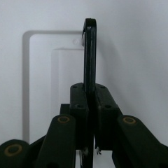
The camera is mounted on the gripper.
the surface at x=107, y=33 depth (from camera) (centimeters) = 16.1
range to the thin handle at x=90, y=52 (centimeters) = 8.9
the lid at x=141, y=70 z-depth (centimeters) = 16.8
d(the thin handle at x=90, y=52, the lid at x=141, y=70) (centimeters) = 9.7
estimated depth of the surface at x=150, y=62 (centimeters) = 16.8
direct distance the surface at x=9, y=11–the surface at x=113, y=45 (centimeters) = 11.3
spatial distance the surface at x=47, y=60 to the surface at x=107, y=33 (centimeters) = 6.8
